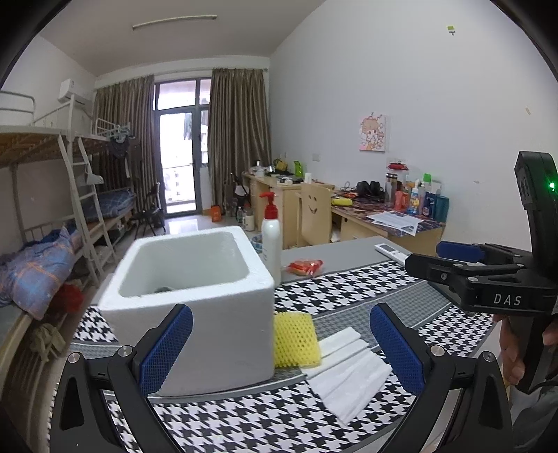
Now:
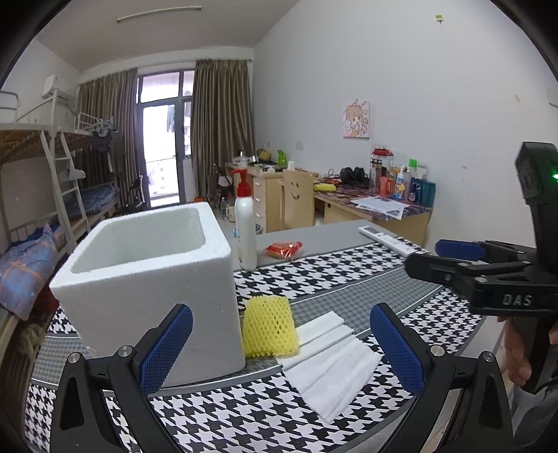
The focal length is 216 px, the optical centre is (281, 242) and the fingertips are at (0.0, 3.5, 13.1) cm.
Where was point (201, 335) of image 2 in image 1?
[236, 349]
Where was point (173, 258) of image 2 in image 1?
[219, 287]
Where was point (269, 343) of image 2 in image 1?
[295, 355]
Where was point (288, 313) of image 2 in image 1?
[311, 328]
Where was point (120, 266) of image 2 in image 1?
[168, 293]
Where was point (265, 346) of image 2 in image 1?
[291, 357]
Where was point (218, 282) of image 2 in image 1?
[259, 308]
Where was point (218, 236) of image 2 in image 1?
[258, 264]
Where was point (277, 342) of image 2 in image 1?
[302, 354]
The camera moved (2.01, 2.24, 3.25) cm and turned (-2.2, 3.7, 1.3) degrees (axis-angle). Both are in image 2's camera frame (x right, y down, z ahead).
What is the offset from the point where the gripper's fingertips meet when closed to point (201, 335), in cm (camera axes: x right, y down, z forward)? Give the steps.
Match in image 1: (236, 349)
Lens distortion: too large to triangulate
Depth ≈ 17.6 cm
Right of the camera ≈ -7.4 cm
Down from the camera ≈ 8.5 cm
From the fingertips = (right, down, depth) − fingertips = (-7.4, 8.5, 17.6) − (0.0, 3.5, 13.1) = (-7.4, 5.0, 4.5) cm
Is that point where the fingertips would close? no
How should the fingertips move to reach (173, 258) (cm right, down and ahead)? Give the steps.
Match in image 1: (219, 287)
Lens distortion: too large to triangulate
Depth ≈ 14.9 cm
Right of the camera ≈ -8.2 cm
Down from the camera ≈ 1.1 cm
From the fingertips = (right, down, depth) − fingertips = (-8.2, 1.1, 14.9) − (0.0, 3.5, 13.1) = (-8.2, -2.4, 1.8) cm
Is that point where the fingertips would close? no
